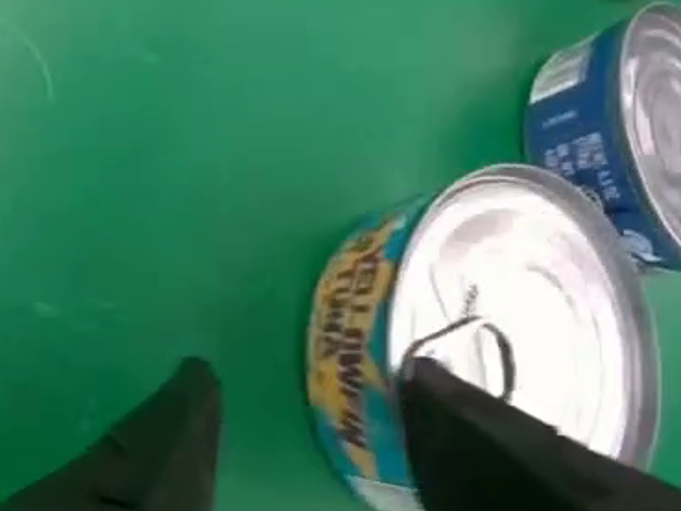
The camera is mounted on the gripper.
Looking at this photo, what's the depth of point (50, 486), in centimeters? 5.7 centimeters
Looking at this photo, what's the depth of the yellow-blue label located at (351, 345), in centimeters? 12.5 centimeters
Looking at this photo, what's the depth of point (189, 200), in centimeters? 12.9 centimeters
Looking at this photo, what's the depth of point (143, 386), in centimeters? 11.4 centimeters
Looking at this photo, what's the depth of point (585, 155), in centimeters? 18.8 centimeters
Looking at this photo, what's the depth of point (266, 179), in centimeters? 14.3 centimeters
